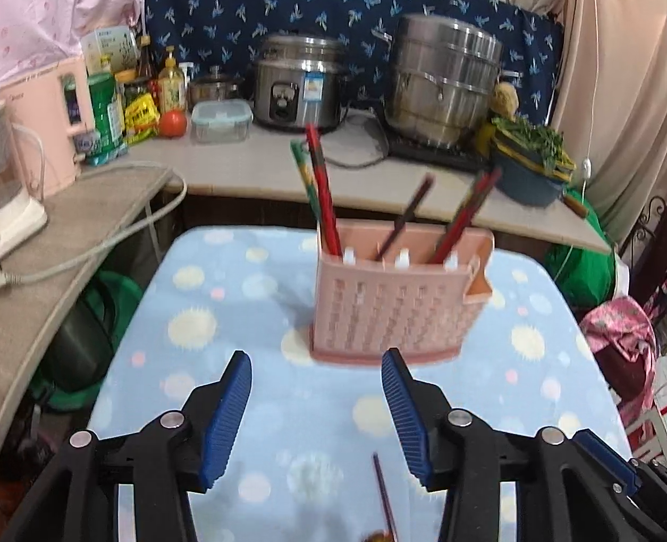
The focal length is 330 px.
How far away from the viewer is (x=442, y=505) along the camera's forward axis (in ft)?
0.785

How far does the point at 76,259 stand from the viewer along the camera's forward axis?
322mm

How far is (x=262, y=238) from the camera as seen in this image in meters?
0.515

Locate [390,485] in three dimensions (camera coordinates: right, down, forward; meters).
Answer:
(0.057, 0.201, 0.256)

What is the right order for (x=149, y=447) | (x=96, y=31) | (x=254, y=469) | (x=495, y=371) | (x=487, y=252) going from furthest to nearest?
(x=96, y=31), (x=495, y=371), (x=487, y=252), (x=254, y=469), (x=149, y=447)

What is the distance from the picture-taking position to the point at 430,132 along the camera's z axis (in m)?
0.703

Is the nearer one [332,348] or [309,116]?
[332,348]

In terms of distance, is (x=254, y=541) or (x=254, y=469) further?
(x=254, y=469)

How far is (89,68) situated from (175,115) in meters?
0.387

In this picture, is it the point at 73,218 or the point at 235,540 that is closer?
the point at 235,540

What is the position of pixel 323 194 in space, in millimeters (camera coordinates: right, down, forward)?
(-9, -68, 286)

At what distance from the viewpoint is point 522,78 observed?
81.6cm

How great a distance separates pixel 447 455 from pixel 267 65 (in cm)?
84.4

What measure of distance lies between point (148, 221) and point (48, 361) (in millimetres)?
321

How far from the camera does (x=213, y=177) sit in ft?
1.883

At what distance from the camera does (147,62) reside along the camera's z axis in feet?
2.373

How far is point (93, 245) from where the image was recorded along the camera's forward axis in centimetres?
35.2

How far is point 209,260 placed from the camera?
0.464 meters

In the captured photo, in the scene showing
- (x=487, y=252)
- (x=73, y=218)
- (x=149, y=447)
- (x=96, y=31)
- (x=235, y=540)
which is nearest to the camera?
(x=149, y=447)

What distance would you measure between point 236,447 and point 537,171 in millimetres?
754

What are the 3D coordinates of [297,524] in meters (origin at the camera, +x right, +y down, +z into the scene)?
(-0.027, 0.221, 0.220)

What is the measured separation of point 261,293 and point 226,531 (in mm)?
296

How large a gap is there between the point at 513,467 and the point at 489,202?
0.704 m
